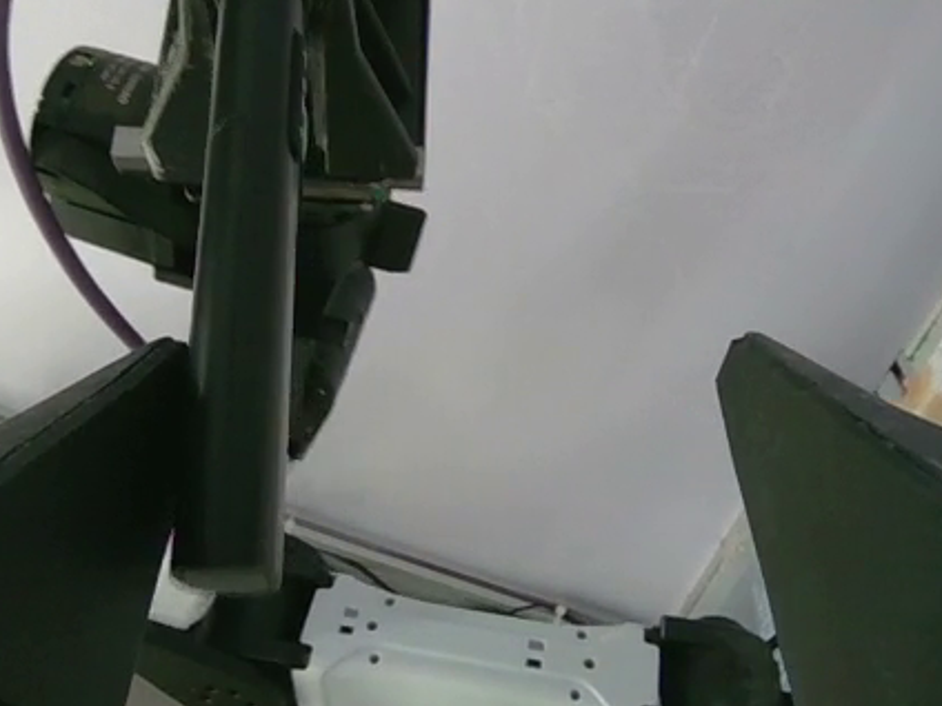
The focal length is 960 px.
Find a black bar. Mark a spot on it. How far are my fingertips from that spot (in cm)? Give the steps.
Where the fingertips would meet: pixel (459, 351), depth ≈ 14.9 cm
Black bar: pixel (229, 542), depth ≈ 11.6 cm
Ahead = object depth − fingertip depth = 11.6 − 14.9 = -3.3 cm
Right of the fingertips ≈ -2.8 cm
Down from the fingertips ≈ 1.9 cm
Straight-line distance = √(ahead² + right² + down²) = √((-3.3)² + (-2.8)² + 1.9²) = 4.7 cm
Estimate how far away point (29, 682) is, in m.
0.092
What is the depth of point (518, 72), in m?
0.704
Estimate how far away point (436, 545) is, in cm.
90.8
